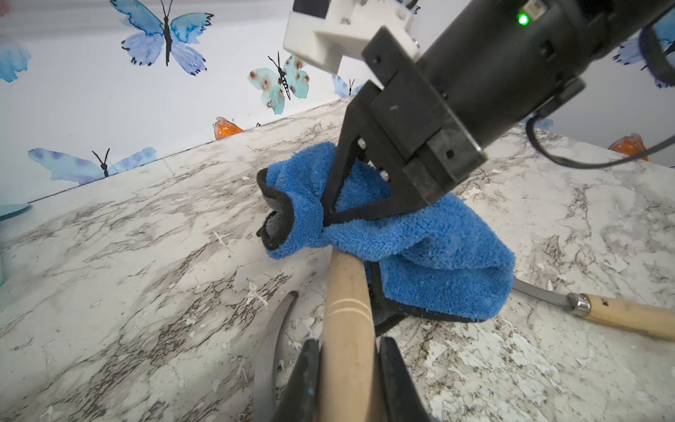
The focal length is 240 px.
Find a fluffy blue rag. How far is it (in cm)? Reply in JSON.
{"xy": [446, 261], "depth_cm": 13.5}
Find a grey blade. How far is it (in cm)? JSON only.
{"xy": [554, 298], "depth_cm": 21.2}
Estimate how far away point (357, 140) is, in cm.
12.6
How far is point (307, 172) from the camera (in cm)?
15.3
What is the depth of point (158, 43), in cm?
36.2
